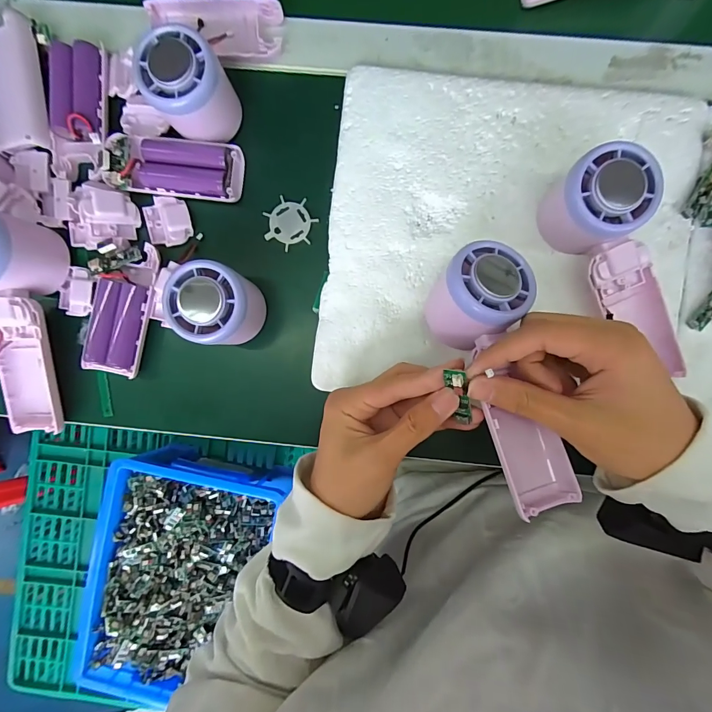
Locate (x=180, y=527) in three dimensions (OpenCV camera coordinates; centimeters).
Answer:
(-25.0, 24.9, 55.1)

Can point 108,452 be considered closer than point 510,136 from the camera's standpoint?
No

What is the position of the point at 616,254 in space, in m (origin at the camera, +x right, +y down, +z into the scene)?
(0.174, -0.067, 0.241)

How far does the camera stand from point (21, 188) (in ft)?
0.997

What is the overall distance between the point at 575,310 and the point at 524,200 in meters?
0.092

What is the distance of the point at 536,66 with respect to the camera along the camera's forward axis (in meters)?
0.289

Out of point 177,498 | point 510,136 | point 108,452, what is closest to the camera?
point 510,136

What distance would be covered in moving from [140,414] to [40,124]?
9.23 inches

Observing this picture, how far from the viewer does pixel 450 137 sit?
11.17 inches

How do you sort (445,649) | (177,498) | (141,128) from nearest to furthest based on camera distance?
(445,649) < (141,128) < (177,498)

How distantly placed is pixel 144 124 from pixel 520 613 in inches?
17.77

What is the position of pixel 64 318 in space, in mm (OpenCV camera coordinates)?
(-235, -30, 317)

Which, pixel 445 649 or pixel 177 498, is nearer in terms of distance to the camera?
pixel 445 649

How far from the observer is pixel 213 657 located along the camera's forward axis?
0.290 m

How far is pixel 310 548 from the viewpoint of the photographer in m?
0.240

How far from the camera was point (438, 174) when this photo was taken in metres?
0.285

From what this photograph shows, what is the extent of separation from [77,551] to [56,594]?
84mm

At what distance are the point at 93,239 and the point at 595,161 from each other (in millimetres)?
360

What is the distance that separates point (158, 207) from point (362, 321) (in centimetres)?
18.5

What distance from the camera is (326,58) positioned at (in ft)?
0.978

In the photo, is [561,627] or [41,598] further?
[41,598]

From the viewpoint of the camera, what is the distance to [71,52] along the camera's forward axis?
30.1 centimetres

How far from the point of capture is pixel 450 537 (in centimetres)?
35.9
